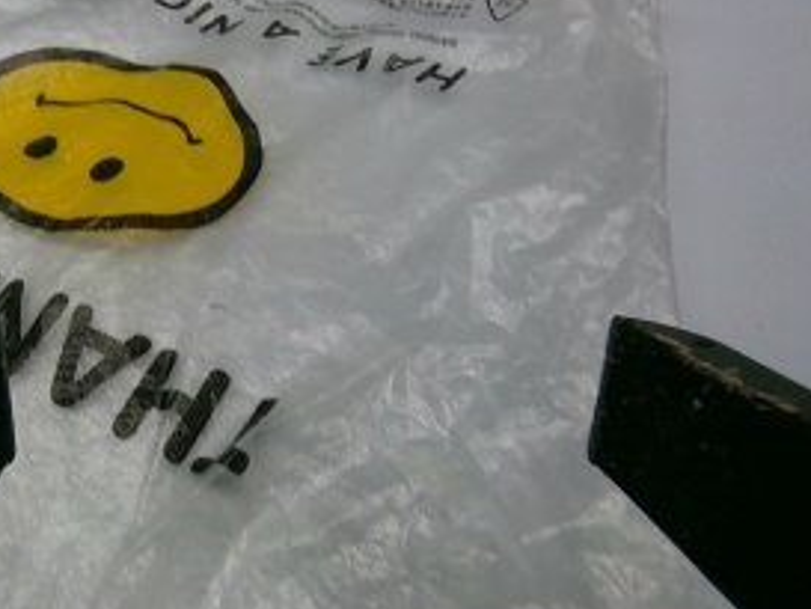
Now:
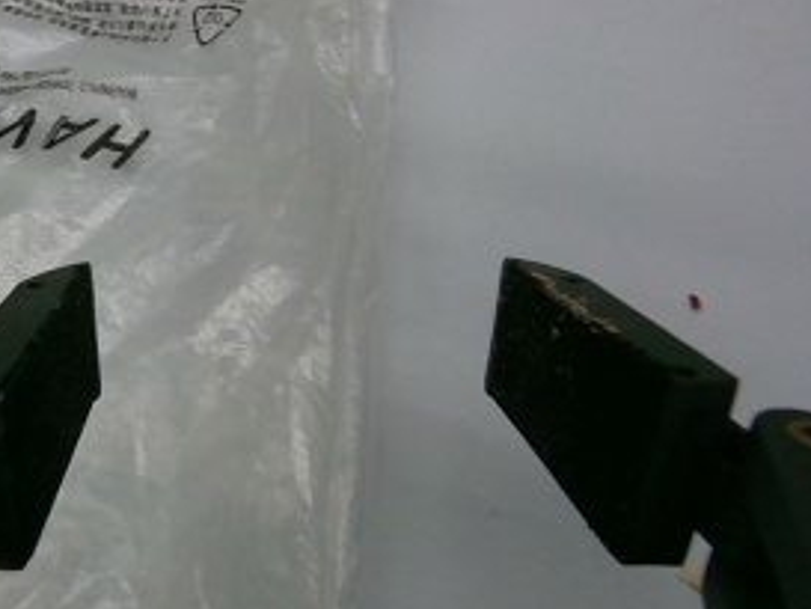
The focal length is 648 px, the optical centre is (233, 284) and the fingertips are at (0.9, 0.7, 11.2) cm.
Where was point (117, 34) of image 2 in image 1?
[417, 9]
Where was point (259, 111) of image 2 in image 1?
[554, 65]
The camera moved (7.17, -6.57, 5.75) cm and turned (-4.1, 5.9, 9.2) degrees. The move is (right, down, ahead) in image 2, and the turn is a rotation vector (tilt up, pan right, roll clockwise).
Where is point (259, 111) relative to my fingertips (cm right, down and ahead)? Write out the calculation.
In image 1: (554, 65)
Lens distortion: small
With the camera's turn undone = (554, 65) rotated by (4.1, -5.9, -9.2) degrees = (441, -21)
Shift in x = 441 - 259 = 182 px
Pixels from centre = 441 - 233 = 208 px
Depth = (focal length * move right - pixels from centre * move ahead) / shift = (648 * 7.17 - 208 * 5.75) / 182 = (4646.16 - 1196) / 182 = 3450.16 / 182 = 19.0 cm
Right of the camera = (x - centre x) * depth / focal length = (259 - 233) * 19.0 / 648 = 0.8 cm
Down from the camera = (y - centre y) * depth / focal length = (111 - 284) * 19.0 / 648 = -5.1 cm
From the fingertips = (right, down, depth) - fingertips = (0.8, -5.1, 19.0) - (0.9, 0.7, 11.2) = (-0.1, -5.8, 7.8) cm
Between the fingers? no
